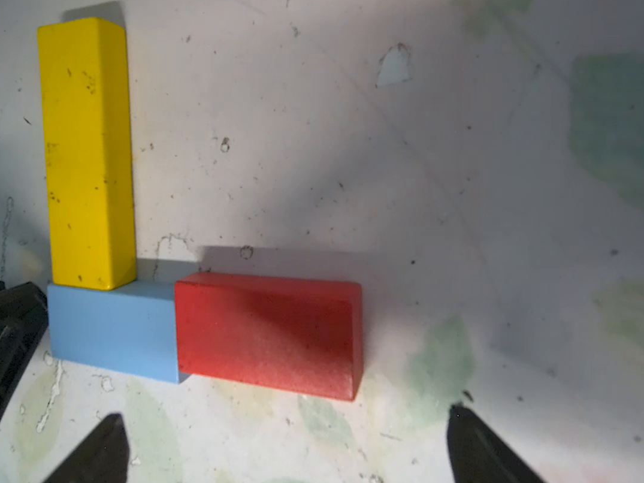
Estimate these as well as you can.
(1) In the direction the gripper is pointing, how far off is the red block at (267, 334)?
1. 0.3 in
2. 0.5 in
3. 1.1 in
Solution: 3
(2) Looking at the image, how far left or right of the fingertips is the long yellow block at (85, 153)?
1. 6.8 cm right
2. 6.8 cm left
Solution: 2
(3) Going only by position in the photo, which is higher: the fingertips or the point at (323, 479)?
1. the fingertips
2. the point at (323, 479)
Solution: 1
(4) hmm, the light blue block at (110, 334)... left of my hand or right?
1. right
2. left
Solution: 2
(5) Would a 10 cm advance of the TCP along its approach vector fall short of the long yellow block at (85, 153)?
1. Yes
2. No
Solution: 2
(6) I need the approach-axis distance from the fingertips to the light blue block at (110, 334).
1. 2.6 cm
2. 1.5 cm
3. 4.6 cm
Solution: 3
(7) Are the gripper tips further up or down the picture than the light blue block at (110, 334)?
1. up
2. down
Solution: 2
